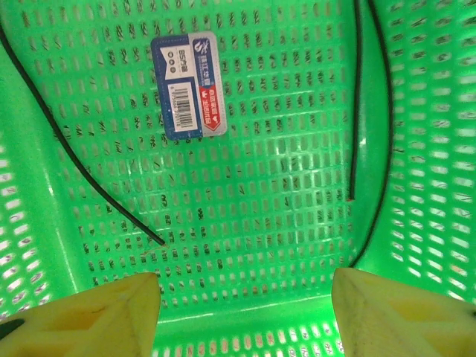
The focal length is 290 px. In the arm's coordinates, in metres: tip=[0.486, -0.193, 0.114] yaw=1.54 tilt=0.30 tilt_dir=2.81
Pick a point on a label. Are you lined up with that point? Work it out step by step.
Label: at (186, 59)
Where the gripper would land: (232, 213)
Offset right in the picture ~ -0.023 m
Offset up in the picture ~ 0.087 m
Picture right, in the arm's axes = (cos(yaw), sin(yaw)) = (cos(1.54), sin(1.54)) = (0.031, 1.000)
Picture up, in the arm's axes = (-sin(yaw), cos(yaw)) = (-1.000, 0.031)
Move = offset right * picture right + offset up * picture up = -0.023 * (0.031, 1.000) + 0.087 * (-1.000, 0.031) = (-0.088, -0.020) m
Target = tip + move = (0.486, -0.193) + (-0.088, -0.020) = (0.398, -0.213) m
Length of the move = sqrt((-0.088)**2 + (-0.020)**2) = 0.090 m
Lined up (within 0.02 m)? 0.090 >= 0.02, so no
